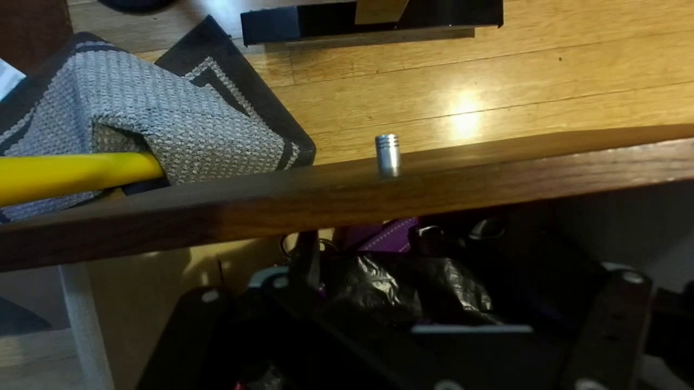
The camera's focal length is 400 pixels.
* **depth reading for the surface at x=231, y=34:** 105.7 cm
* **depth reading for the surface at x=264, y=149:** 99.1 cm
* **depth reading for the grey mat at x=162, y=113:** 87.1 cm
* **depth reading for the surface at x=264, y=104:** 107.2 cm
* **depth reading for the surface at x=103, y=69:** 94.6 cm
